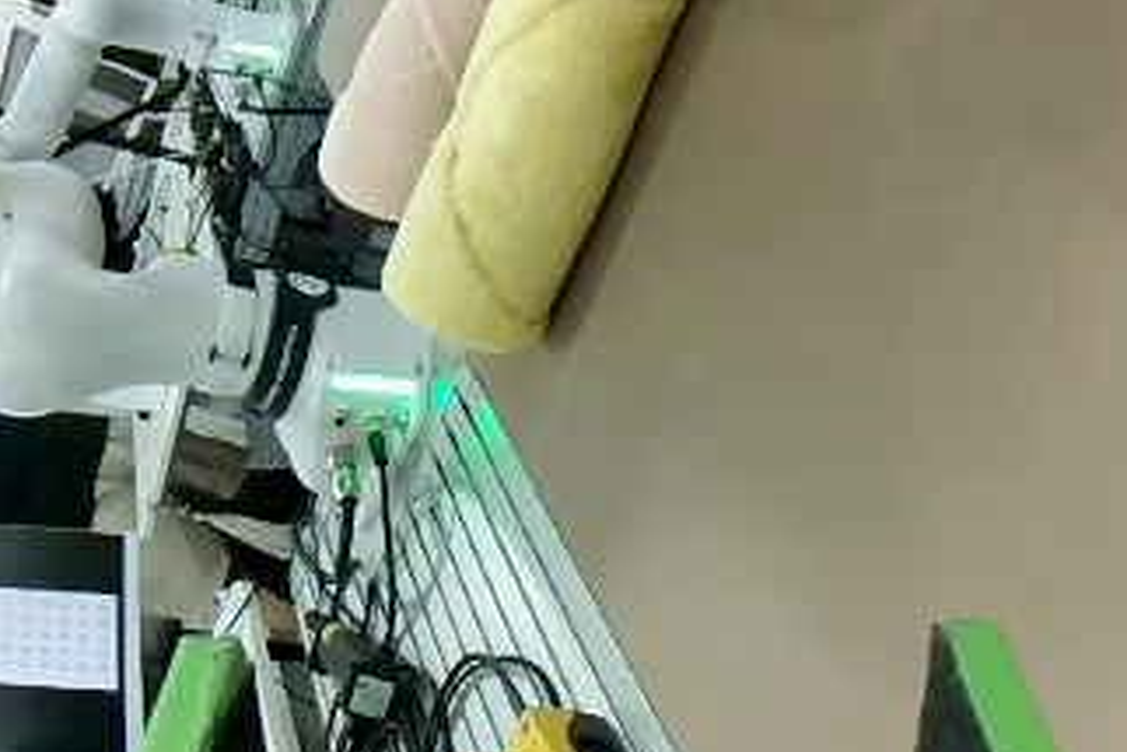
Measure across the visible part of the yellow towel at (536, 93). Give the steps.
True span ≈ 7.3 cm
Edges: (471, 67), (626, 130)
Span in the image = √((626 − 471)² + (130 − 67)²) = 167 px
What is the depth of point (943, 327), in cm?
36.0
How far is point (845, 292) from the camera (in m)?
0.404
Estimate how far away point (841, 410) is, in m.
0.391
